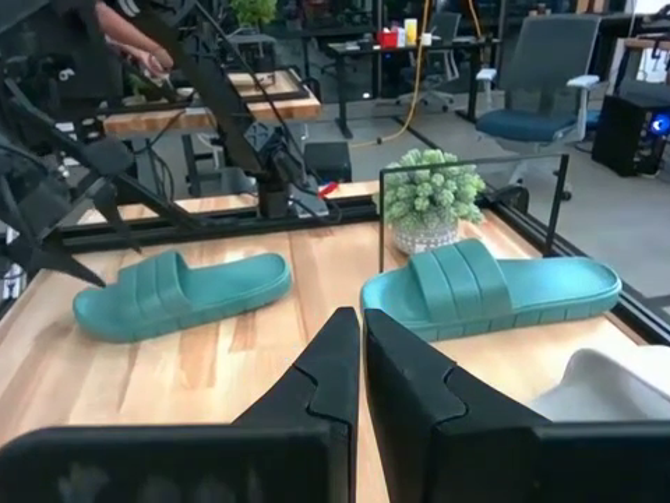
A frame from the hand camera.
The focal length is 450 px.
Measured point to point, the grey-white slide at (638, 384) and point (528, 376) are 9.1 centimeters apart.
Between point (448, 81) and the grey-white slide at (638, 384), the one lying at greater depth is point (448, 81).
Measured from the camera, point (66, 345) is 50.4 centimeters away.
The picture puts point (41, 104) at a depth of 162.7 centimeters.
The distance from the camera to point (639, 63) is 346.7 centimeters.
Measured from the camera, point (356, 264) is 63.4 centimeters away.
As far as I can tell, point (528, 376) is 37.9 centimeters from the camera.
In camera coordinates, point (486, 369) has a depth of 38.6 centimeters.
